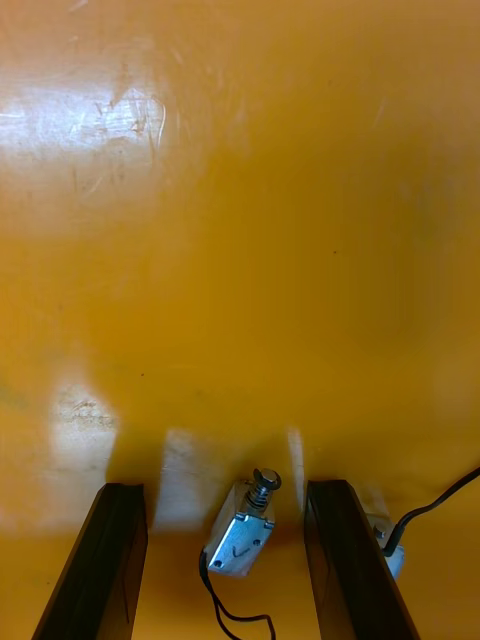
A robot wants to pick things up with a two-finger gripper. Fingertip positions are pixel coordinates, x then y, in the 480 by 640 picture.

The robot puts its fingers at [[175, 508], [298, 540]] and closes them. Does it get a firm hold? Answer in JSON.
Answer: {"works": true}

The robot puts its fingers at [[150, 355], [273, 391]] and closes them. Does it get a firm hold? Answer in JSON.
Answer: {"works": false, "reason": "misses"}

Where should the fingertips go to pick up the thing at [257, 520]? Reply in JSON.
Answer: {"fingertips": [[172, 511], [293, 550]]}

